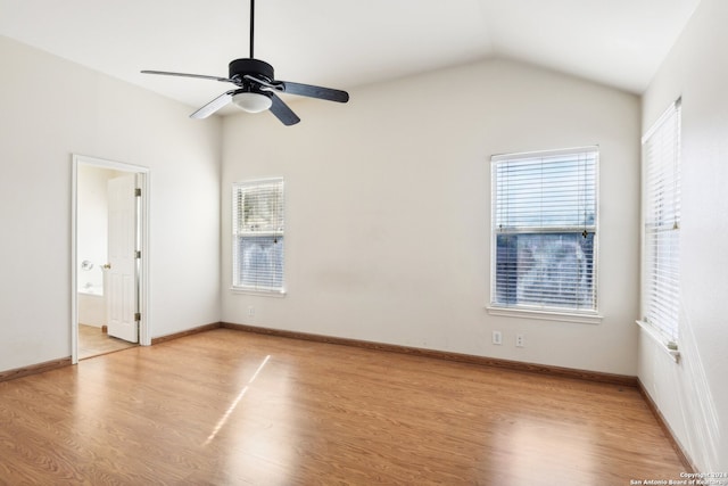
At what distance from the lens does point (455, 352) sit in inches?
159

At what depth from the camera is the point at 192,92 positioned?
4680mm

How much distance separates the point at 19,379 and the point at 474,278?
445cm

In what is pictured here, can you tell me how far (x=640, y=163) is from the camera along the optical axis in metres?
3.29

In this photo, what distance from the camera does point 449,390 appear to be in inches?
126

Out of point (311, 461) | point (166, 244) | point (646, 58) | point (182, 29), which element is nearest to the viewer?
point (311, 461)

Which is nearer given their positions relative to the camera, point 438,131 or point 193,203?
point 438,131

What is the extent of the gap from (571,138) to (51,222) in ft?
16.8

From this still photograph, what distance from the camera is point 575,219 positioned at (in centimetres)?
351

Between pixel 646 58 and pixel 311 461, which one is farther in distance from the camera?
pixel 646 58

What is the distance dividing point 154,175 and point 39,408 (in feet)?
9.23

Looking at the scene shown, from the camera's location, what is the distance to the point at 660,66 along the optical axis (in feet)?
9.04

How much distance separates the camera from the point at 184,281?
16.8 ft

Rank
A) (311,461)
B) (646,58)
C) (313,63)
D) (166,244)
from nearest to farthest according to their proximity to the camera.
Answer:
(311,461)
(646,58)
(313,63)
(166,244)

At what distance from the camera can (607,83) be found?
333 centimetres

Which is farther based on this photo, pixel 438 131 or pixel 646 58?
pixel 438 131

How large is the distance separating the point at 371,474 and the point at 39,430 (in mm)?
2268

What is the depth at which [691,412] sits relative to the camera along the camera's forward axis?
2.08m

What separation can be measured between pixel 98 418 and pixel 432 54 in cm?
421

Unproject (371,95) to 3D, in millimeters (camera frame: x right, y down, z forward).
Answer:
(89, -1773, 4500)

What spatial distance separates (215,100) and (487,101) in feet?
8.75

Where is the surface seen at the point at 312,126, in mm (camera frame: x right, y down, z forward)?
(-674, -1511, 4887)

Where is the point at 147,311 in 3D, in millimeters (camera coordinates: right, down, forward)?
(-2696, 849, 4668)
